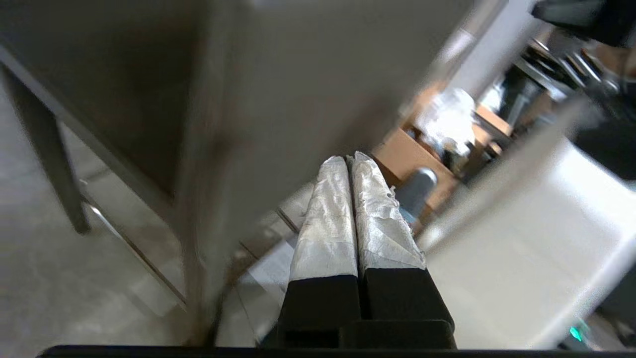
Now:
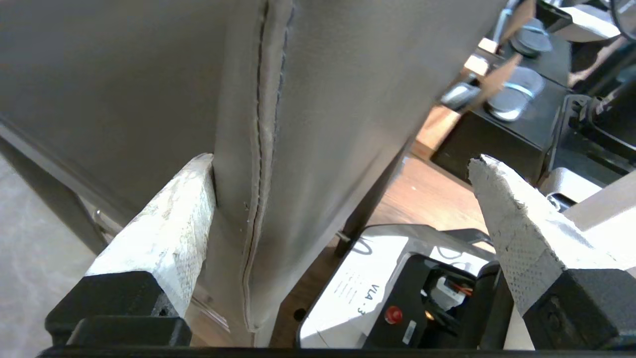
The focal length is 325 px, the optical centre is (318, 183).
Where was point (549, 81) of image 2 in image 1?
hidden
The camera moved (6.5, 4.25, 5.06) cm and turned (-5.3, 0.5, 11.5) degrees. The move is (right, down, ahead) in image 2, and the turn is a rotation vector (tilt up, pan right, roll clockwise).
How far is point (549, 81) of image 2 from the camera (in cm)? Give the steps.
Match in image 1: hidden, so can't triangulate
Estimated depth ≈ 101.2 cm
